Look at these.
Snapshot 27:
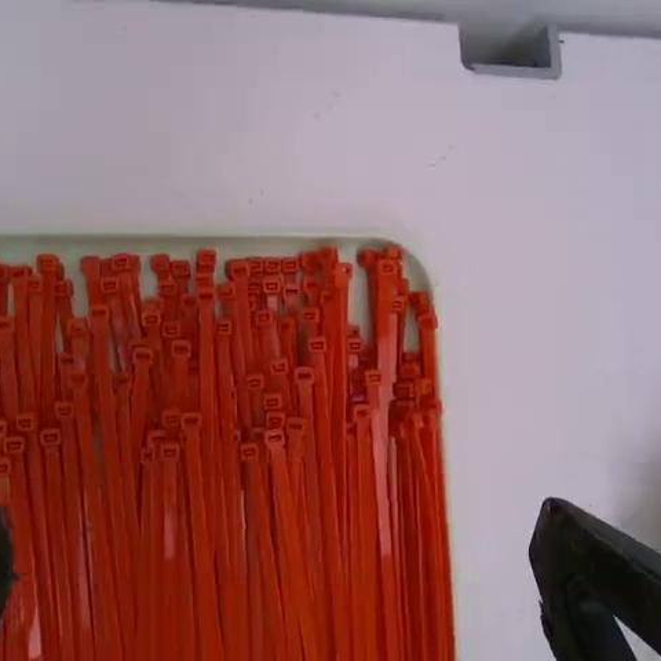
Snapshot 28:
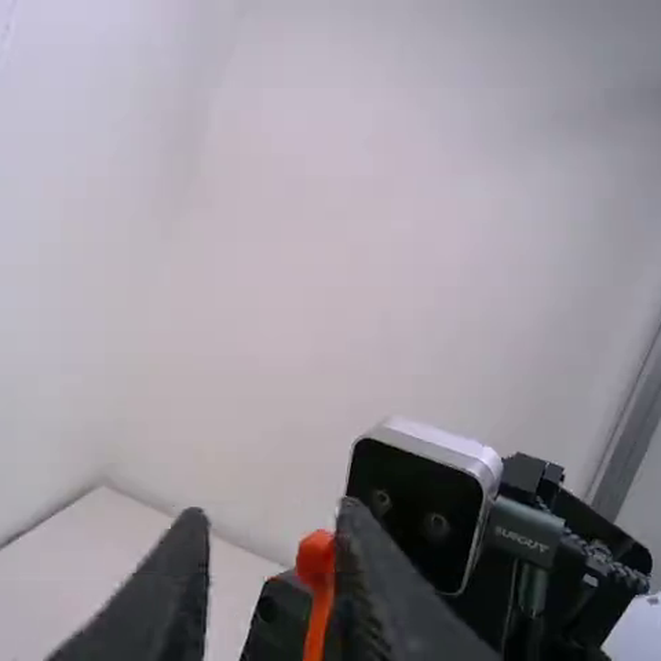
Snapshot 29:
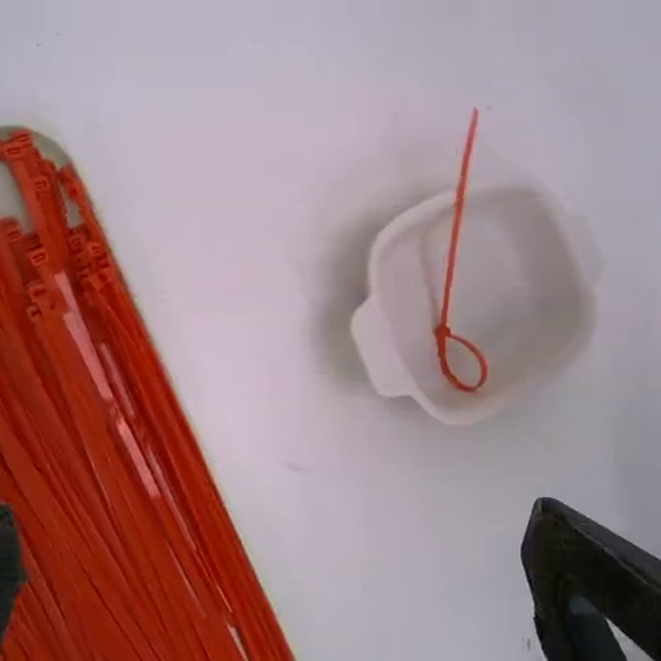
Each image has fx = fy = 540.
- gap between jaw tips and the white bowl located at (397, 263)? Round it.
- ~0.31 metres
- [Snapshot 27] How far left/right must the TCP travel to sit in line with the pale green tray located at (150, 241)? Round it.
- Left: 0.06 metres
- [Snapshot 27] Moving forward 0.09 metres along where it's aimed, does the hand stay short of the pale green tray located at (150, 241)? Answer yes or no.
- Yes
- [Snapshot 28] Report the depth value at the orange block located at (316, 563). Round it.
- ~0.10 metres
